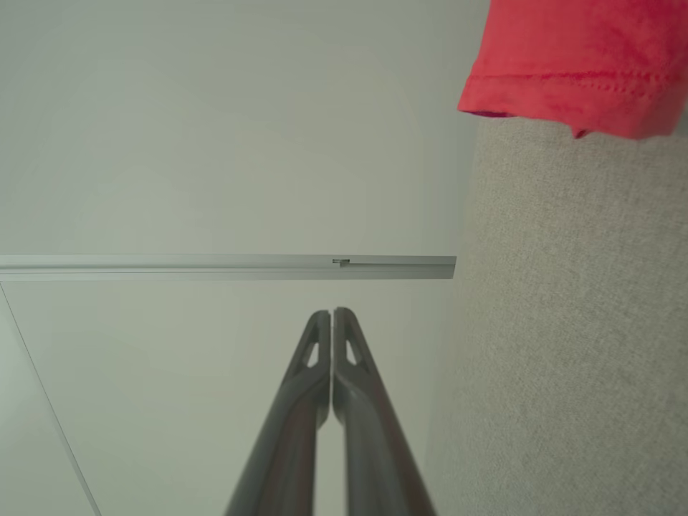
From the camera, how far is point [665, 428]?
139 millimetres
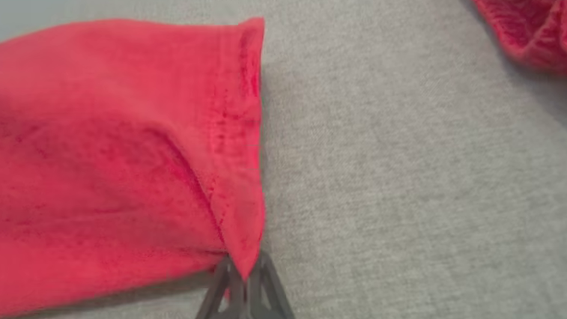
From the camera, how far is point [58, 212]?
117 millimetres
